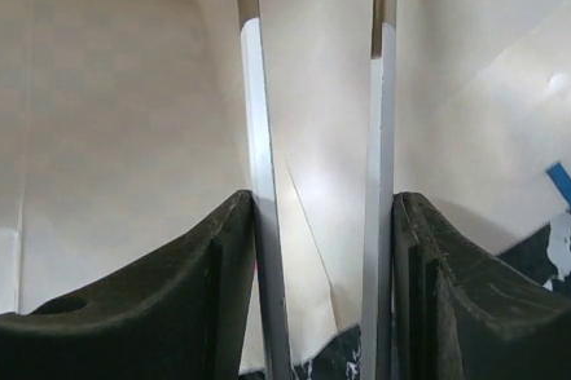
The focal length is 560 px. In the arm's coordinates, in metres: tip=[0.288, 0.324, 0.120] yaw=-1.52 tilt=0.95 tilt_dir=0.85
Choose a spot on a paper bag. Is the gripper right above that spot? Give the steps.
Paper bag: pixel (559, 48)
Going straight down, the gripper lands at: (515, 131)
Gap right in the image ≈ 0.014 m
Gap up in the image ≈ 0.034 m
Image right, in the arm's axes = (cos(yaw), sin(yaw)) = (cos(-1.52), sin(-1.52)) = (0.051, -0.999)
Image up, in the arm's axes = (-sin(yaw), cos(yaw)) = (0.999, 0.051)
Move = gap right × image right + gap up × image up = 0.014 × (0.051, -0.999) + 0.034 × (0.999, 0.051) = (0.035, -0.012) m
Target = tip + move = (0.288, 0.324) + (0.035, -0.012) = (0.323, 0.312) m
Distance to move = √(0.035² + (-0.012)²) = 0.037 m
Lined up (within 0.02 m)? 0.037 ≥ 0.02, so no
